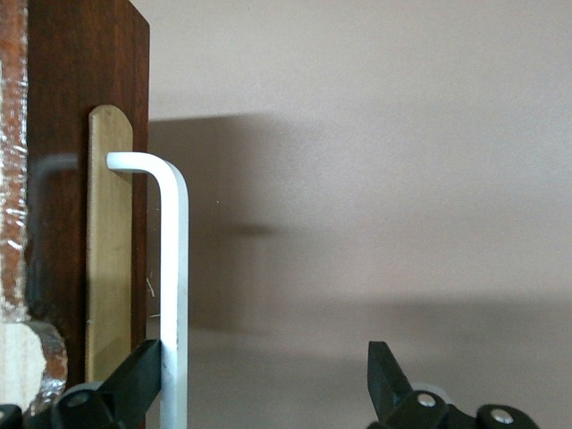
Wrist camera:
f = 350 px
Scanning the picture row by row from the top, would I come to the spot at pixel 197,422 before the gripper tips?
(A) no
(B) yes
A
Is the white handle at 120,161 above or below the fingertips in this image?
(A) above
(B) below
A
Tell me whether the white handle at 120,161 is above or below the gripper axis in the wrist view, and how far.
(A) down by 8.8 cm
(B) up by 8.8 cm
B
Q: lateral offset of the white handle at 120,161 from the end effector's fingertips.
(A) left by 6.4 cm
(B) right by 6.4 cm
A
